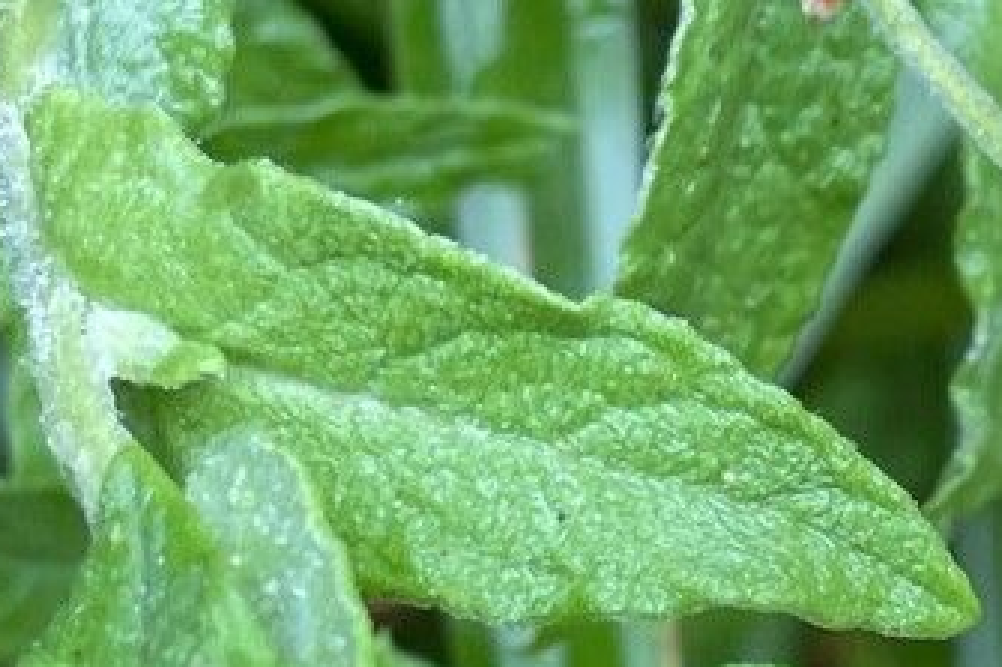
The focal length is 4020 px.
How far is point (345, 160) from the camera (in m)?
0.231
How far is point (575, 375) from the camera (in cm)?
18.4
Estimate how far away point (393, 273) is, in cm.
18.4
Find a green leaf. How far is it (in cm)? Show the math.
Position in the image: (483, 408)
Edge pixels: (43, 192), (958, 623)
Size in the image = √((958 - 43)² + (623 - 192)²) = 1011 px
Actual size ≈ 4.6 cm
Distance from the camera = focal length · actual size / size in the image = 4020 · 4.6 / 1011 = 18.3 cm
